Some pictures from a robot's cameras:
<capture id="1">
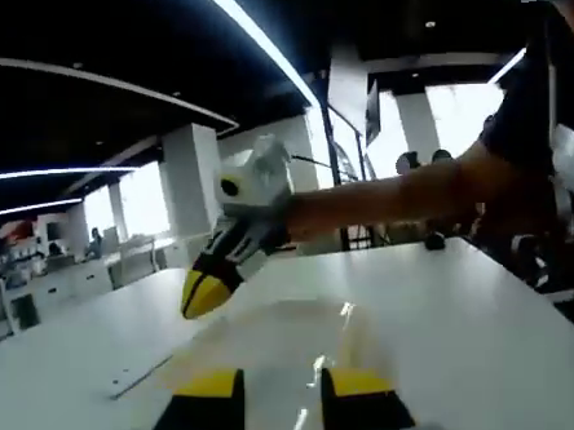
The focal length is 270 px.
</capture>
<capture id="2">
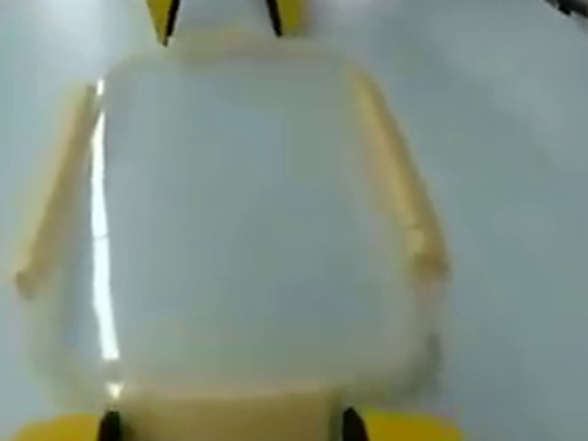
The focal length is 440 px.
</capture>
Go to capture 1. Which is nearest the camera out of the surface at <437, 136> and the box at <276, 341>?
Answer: box at <276, 341>
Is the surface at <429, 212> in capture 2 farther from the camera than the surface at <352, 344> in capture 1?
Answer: no
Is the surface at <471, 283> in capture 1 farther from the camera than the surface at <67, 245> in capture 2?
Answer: yes
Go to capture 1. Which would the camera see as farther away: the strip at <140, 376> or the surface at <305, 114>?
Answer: surface at <305, 114>
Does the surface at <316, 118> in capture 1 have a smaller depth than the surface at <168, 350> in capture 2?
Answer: no
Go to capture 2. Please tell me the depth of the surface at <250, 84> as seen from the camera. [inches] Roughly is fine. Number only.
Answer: 9
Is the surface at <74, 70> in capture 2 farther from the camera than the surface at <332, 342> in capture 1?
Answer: no
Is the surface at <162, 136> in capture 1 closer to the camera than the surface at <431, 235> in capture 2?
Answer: no
